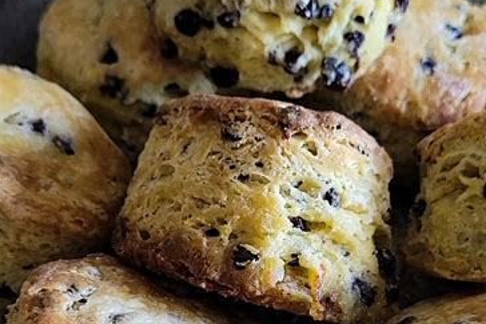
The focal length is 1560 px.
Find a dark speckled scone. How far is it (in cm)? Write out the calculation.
Location: (263, 208)
Edge pixels: (138, 166), (391, 251)
Size in the image = √((391 − 138)² + (251 − 166)²) = 267 px
True size ≈ 6.1 cm
Depth = focal length × true size / size in the image = 1560 × 6.1 / 267 = 35.6 cm
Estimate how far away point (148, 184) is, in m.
0.37
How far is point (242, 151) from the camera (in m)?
0.36
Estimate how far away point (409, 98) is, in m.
0.41
